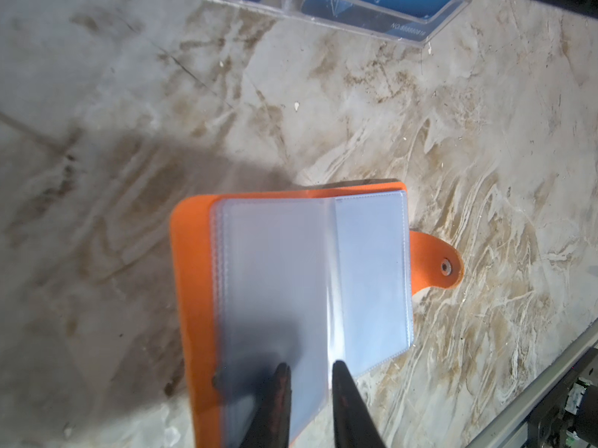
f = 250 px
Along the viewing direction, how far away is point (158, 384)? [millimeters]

106mm.

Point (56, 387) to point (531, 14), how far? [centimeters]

39.4cm.

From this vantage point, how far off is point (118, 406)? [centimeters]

10.0cm.

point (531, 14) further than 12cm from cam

Yes.

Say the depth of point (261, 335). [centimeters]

8.8cm.

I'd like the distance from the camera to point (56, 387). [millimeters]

92mm.

